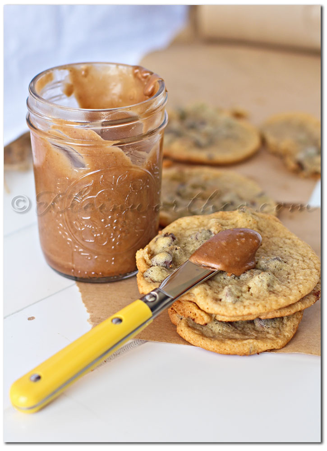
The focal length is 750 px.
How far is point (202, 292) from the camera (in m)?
0.341
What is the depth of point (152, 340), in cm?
34.9
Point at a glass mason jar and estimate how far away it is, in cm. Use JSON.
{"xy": [97, 165], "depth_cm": 35.3}
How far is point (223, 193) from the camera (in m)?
0.445
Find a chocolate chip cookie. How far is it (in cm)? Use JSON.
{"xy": [225, 288], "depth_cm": 34.1}
